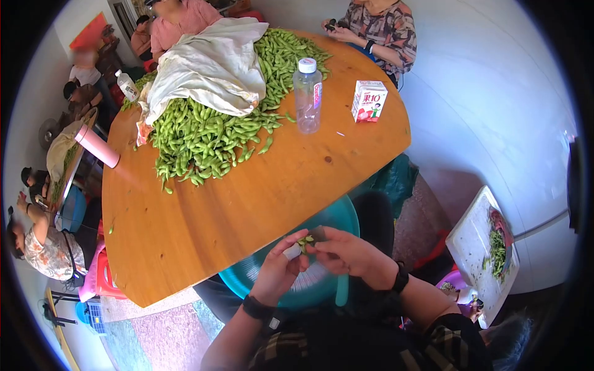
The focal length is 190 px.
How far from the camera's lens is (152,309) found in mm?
846

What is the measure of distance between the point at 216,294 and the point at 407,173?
127.3 centimetres

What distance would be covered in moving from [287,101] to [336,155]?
8.75 inches

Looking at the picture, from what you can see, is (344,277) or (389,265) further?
(344,277)

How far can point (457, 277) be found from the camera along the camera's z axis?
618 millimetres

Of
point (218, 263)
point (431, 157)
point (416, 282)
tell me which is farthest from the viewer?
point (431, 157)

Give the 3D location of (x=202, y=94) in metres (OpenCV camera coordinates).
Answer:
(-0.220, -0.218, 0.383)

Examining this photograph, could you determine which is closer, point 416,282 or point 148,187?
point 416,282

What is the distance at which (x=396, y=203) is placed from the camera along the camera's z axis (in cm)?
107.7

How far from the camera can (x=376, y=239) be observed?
46.4cm

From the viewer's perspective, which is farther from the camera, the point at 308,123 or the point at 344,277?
the point at 308,123

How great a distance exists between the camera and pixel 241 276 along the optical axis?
19.47 inches

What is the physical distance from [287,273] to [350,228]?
0.759 ft

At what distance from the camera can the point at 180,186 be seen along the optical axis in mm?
411

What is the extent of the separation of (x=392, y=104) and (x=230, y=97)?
458 mm

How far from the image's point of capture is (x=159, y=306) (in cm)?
87.2

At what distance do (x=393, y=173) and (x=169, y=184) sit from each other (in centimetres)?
116.8

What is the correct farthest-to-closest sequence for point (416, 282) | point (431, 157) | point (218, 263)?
point (431, 157)
point (218, 263)
point (416, 282)

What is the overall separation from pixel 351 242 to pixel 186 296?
47.24 inches

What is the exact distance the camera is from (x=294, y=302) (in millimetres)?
432

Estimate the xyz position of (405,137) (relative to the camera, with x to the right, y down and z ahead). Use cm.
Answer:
(29.3, -12.5, 42.5)

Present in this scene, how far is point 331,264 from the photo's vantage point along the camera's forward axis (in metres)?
0.316

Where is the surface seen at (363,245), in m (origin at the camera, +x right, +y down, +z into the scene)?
(0.118, 0.102, 0.296)
